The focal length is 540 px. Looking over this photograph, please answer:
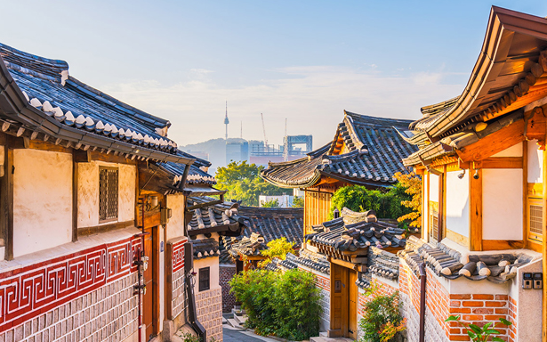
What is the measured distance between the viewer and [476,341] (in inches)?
248

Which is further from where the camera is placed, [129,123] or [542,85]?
[129,123]

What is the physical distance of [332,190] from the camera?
21407 millimetres

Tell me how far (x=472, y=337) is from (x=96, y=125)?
4.98 meters

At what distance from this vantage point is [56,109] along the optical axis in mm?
5217

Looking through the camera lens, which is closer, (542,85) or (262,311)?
(542,85)

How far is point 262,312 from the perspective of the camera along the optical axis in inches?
806

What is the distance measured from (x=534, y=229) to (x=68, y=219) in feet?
18.7

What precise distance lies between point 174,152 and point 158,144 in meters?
1.28

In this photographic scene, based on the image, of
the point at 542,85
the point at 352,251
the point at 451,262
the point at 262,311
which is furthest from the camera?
the point at 262,311

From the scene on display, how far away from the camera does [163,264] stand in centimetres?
1178

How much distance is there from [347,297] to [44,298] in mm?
11758

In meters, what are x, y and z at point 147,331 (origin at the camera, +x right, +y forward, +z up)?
(-2.48, 10.69, -3.16)

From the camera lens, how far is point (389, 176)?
66.7 ft

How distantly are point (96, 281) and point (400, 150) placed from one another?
17172 millimetres

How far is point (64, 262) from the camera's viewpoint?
21.3ft

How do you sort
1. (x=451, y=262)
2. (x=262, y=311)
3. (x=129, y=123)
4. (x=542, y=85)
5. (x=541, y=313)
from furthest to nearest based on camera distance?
1. (x=262, y=311)
2. (x=129, y=123)
3. (x=451, y=262)
4. (x=541, y=313)
5. (x=542, y=85)

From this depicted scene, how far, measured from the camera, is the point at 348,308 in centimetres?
1639

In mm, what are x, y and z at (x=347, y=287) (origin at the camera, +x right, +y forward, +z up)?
(2286, 16486, -3593)

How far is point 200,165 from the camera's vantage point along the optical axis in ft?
47.9

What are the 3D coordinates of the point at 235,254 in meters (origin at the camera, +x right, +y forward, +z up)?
(-1.95, 27.71, -4.28)

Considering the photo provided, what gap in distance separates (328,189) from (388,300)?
9.81 m

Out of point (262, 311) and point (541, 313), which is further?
point (262, 311)
